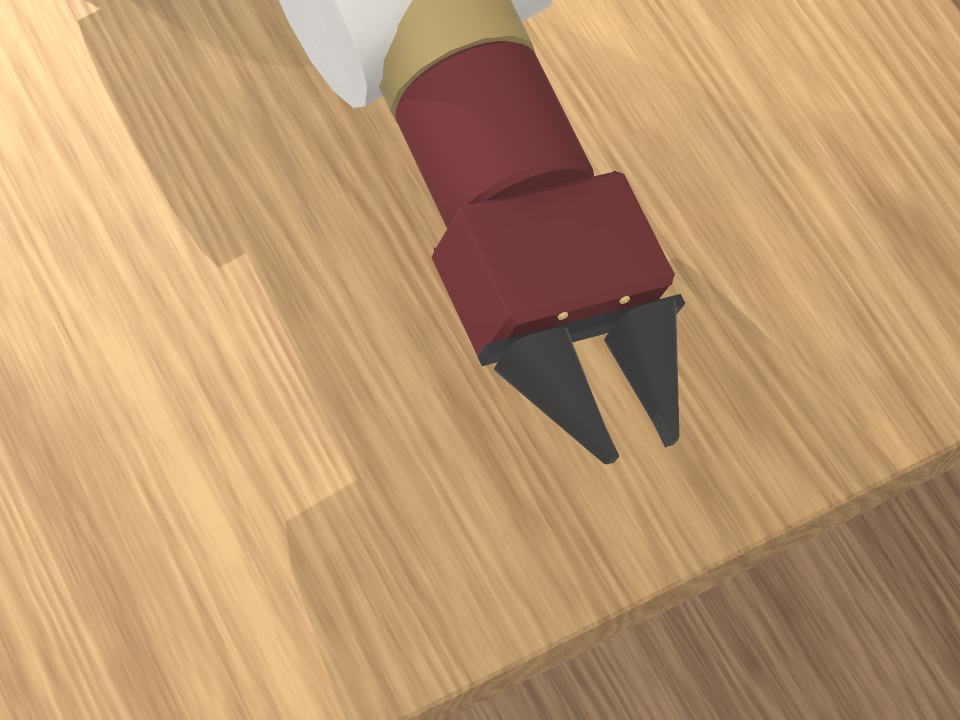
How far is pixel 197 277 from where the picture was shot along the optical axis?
1.248m

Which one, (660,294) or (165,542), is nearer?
(660,294)

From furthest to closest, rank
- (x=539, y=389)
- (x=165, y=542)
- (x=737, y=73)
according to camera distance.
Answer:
(x=737, y=73) → (x=165, y=542) → (x=539, y=389)

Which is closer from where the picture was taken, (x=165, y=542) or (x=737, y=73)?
(x=165, y=542)

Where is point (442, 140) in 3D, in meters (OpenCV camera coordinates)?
(-0.018, -0.103, 1.080)

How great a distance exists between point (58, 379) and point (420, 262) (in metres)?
0.203

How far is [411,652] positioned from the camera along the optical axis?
3.742ft

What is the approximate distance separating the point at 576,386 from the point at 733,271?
0.225 metres

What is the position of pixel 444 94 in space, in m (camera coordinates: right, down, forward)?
(-0.017, -0.124, 1.081)

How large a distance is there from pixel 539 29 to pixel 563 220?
0.912 feet

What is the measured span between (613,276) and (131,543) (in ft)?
0.960

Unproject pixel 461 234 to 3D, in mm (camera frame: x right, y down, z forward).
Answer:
(-9, -58, 1060)

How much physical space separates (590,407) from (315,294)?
0.247 m

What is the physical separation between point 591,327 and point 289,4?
0.237 m

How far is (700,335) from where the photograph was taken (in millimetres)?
1222

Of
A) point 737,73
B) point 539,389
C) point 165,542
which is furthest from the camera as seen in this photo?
point 737,73

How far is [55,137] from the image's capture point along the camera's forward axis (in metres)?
1.295

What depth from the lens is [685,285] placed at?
123.7 cm

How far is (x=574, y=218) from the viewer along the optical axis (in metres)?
1.075

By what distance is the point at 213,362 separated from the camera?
48.12 inches

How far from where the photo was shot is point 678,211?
126.0 cm

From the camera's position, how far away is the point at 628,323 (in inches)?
42.11
